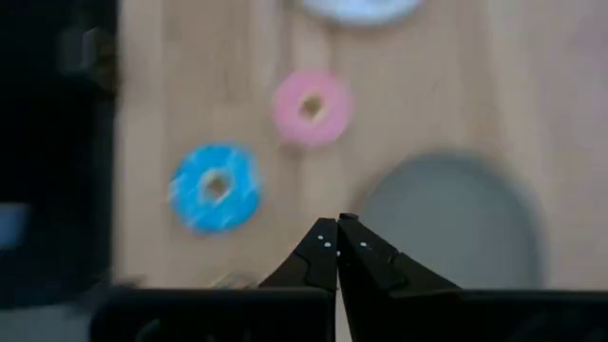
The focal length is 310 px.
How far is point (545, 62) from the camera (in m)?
0.369
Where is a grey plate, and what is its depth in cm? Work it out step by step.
Location: (444, 208)
Opposite edges: (389, 174), (540, 266)
Apparent size = sqrt((540 - 389)**2 + (266 - 174)**2) = 177 px
True size ~ 19.4 cm
Depth = focal length * true size / apparent size = 310 * 19.4 / 177 = 34.0 cm
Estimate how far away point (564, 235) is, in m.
0.339
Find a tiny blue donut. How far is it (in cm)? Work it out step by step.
Location: (214, 186)
Opposite edges: (169, 195), (258, 181)
Apparent size = sqrt((258 - 169)**2 + (195 - 181)**2) = 90 px
True size ~ 8.0 cm
Depth = focal length * true size / apparent size = 310 * 8.0 / 90 = 27.6 cm
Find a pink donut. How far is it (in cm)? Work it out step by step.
Location: (313, 112)
Opposite edges: (274, 109), (351, 109)
Apparent size = 351 - 274 = 77 px
True size ~ 7.7 cm
Depth = focal length * true size / apparent size = 310 * 7.7 / 77 = 31.0 cm
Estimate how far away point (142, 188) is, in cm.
29.7
